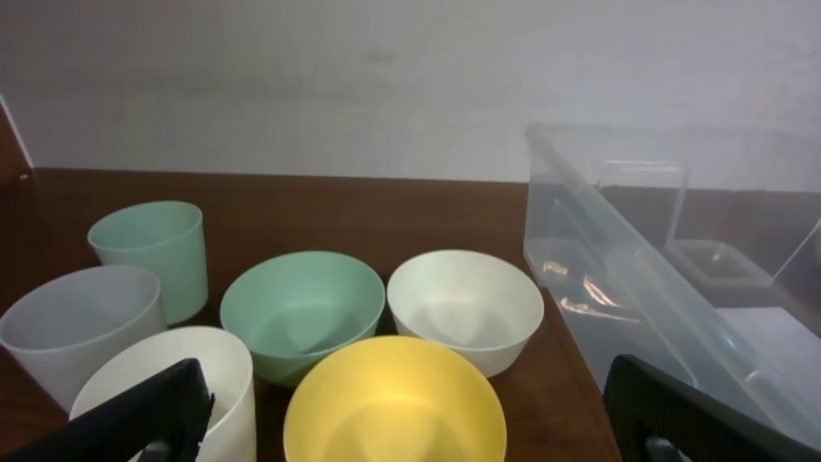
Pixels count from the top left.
nearest fingertip candidate the white bowl @ (466, 302) vs the yellow bowl @ (394, 403) = yellow bowl
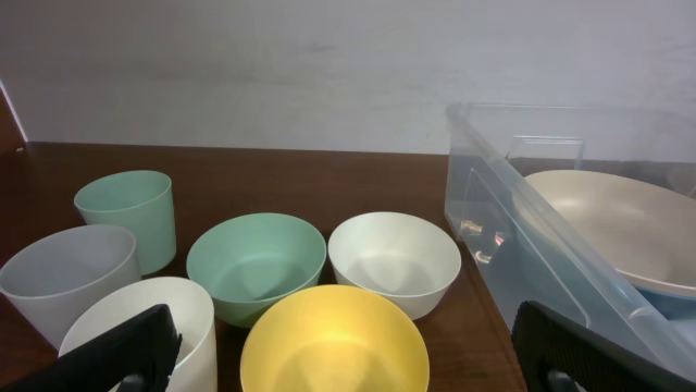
nearest fingertip candidate the white cup @ (76, 266) vs the yellow bowl @ (334, 342) = yellow bowl
